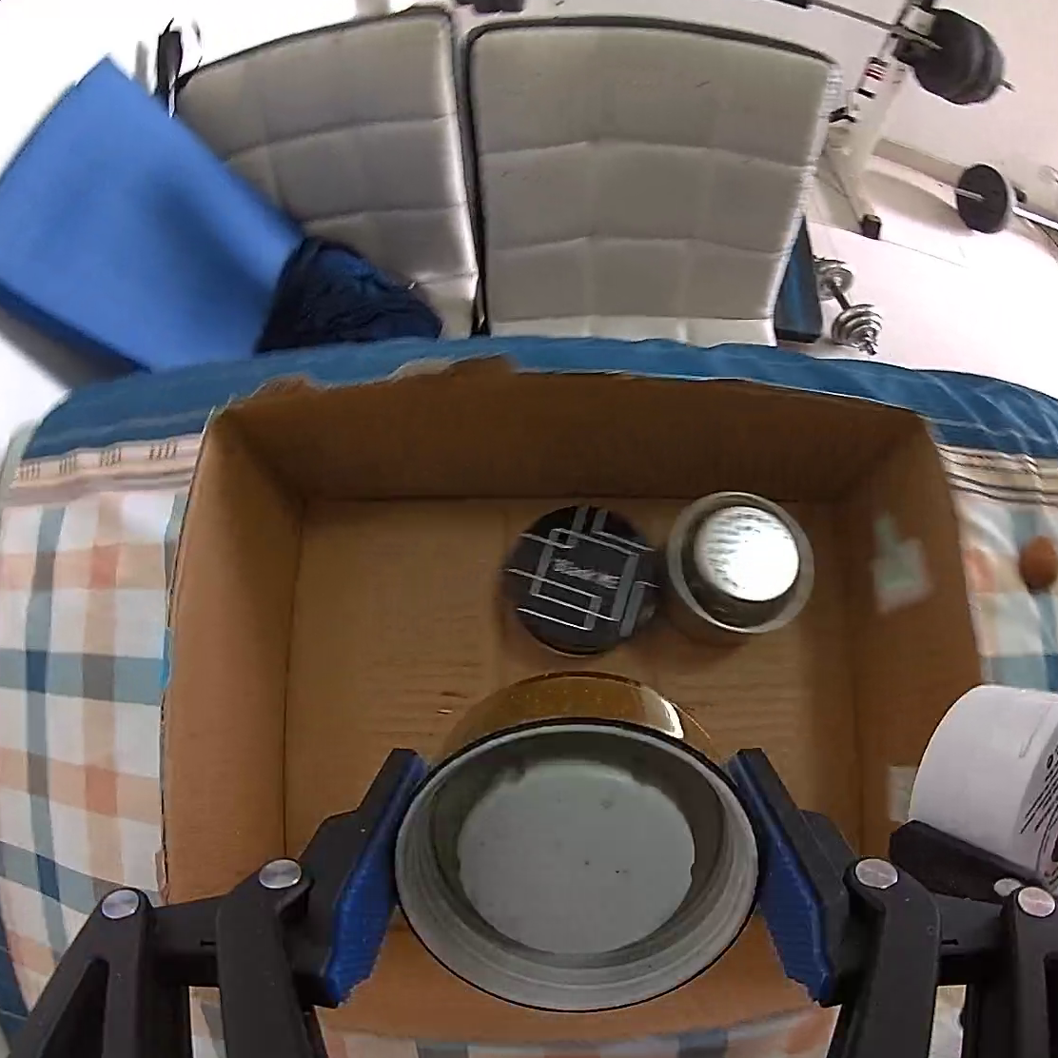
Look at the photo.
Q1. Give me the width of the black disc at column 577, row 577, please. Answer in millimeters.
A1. 74

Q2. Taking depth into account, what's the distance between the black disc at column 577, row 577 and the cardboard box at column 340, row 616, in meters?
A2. 0.129

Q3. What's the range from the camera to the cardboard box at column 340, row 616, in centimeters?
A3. 29.2

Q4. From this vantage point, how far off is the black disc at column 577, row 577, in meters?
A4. 0.280

